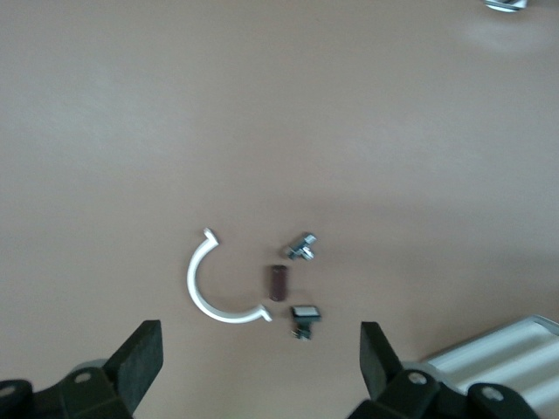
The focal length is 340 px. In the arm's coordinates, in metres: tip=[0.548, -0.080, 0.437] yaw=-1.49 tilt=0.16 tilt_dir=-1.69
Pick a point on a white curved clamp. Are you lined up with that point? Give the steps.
White curved clamp: at (210, 243)
Where the gripper would land: (237, 219)
Offset right in the picture ≈ -0.047 m
Offset up in the picture ≈ -0.038 m
Picture right, in the arm's axes = (cos(yaw), sin(yaw)) = (cos(-1.49), sin(-1.49)) = (0.081, -0.997)
Picture up, in the arm's axes = (-sin(yaw), cos(yaw)) = (0.997, 0.081)
Move = offset right × picture right + offset up × picture up = -0.047 × (0.081, -0.997) + (-0.038) × (0.997, 0.081) = (-0.042, 0.044) m
Target = tip + move = (0.548, -0.080) + (-0.042, 0.044) = (0.506, -0.036) m
Distance to move = √((-0.042)² + 0.044²) = 0.061 m
Lined up (within 0.02 m)? 0.061 ≥ 0.02, so no
